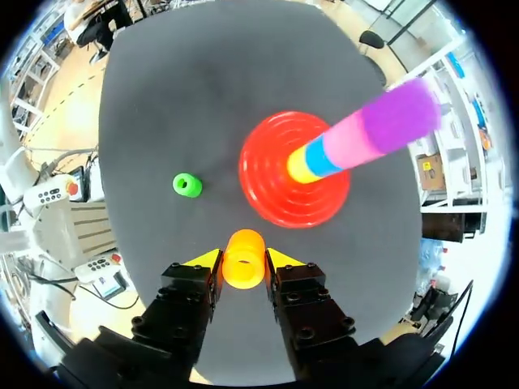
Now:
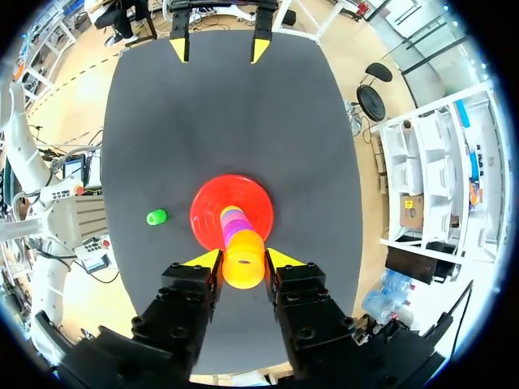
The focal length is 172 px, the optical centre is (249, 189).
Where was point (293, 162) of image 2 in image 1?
[344, 102]
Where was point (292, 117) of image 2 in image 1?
[325, 61]
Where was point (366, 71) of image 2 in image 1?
[360, 40]
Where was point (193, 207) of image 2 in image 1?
[245, 160]
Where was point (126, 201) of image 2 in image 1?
[135, 179]
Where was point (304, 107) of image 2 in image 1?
[332, 54]
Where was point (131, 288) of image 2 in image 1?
hidden
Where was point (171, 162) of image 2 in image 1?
[199, 112]
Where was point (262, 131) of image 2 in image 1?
[302, 72]
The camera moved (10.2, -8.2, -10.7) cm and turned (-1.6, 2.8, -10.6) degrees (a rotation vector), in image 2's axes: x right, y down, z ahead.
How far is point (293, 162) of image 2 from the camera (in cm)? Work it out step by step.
Match in image 1: (344, 102)
Lens distortion: too large to triangulate
Depth ≈ 38.0 cm
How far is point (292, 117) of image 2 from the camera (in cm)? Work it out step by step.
Match in image 1: (325, 61)
Lens distortion: too large to triangulate
Depth ≈ 38.3 cm
